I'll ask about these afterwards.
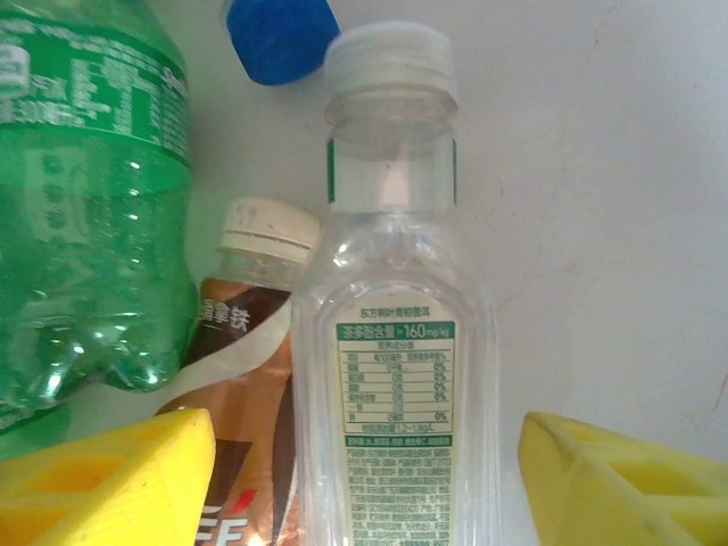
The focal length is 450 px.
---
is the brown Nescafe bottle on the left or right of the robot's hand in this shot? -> Left.
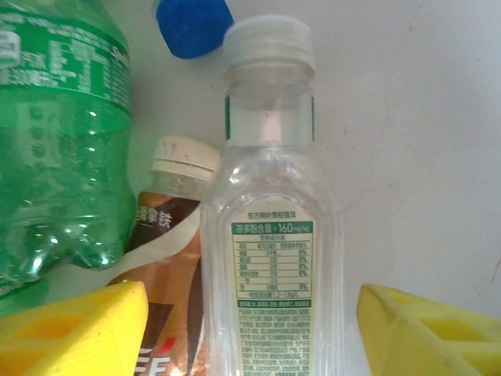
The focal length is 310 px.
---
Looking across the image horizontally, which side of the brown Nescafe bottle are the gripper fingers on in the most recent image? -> Right.
